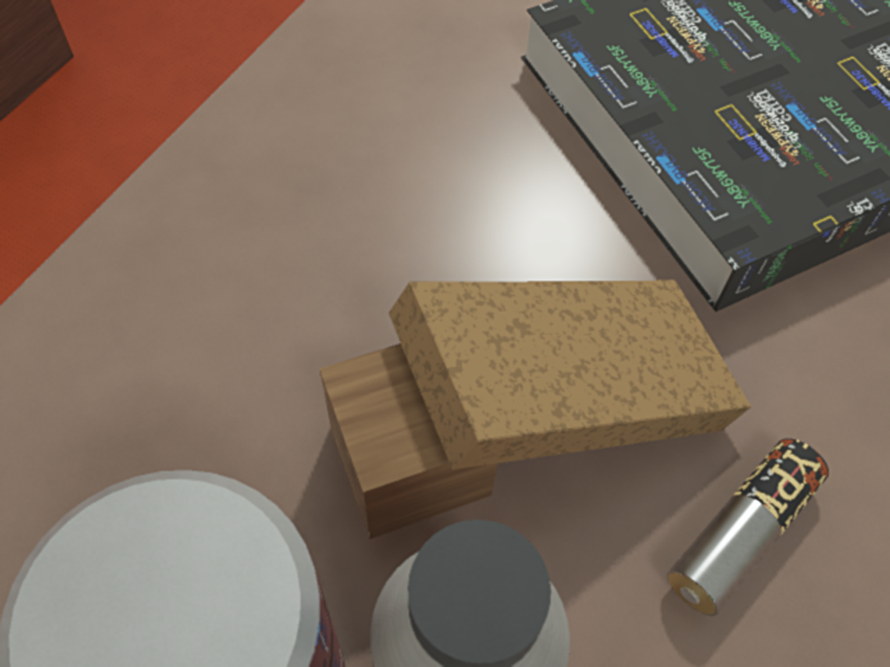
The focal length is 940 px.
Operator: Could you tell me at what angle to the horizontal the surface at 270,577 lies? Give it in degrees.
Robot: 0
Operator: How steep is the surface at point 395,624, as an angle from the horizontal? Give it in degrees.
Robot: 67
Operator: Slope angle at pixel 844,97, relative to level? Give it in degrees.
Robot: 0
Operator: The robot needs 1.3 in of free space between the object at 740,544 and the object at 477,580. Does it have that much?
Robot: yes
